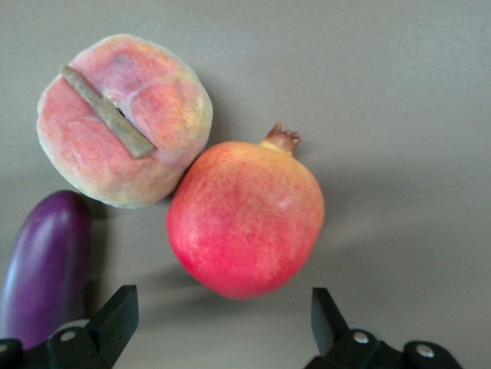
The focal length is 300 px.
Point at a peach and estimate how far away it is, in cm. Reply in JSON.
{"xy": [163, 98], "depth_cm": 10.7}
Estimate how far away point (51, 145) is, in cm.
10.7
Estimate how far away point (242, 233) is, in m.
0.129
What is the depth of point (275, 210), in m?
0.131
